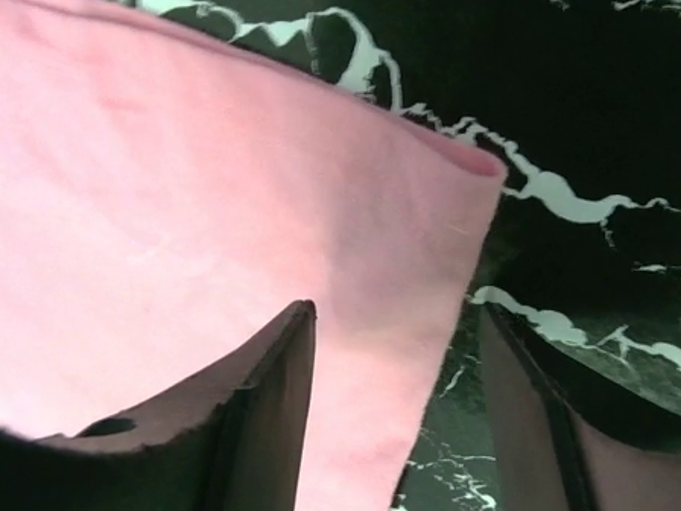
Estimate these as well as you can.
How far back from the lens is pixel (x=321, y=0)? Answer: 0.133m.
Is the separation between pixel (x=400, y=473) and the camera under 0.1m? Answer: No.
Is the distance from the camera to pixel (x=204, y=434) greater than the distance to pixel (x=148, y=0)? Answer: No.
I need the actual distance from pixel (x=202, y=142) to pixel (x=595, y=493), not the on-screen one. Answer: 0.140m.
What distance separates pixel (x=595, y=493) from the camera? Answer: 0.061m.
